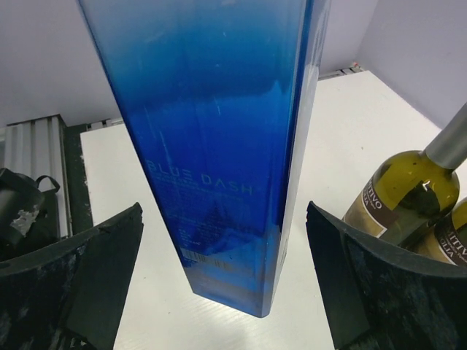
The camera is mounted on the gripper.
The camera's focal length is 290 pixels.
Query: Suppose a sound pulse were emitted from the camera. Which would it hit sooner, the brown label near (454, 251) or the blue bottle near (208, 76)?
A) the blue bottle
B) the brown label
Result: A
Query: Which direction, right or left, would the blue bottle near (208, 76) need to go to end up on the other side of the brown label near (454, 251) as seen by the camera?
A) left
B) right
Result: B
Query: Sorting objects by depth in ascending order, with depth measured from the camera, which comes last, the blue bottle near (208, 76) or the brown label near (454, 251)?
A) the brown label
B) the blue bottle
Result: A
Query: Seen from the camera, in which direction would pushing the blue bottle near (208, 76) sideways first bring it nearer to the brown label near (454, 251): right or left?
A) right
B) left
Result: A
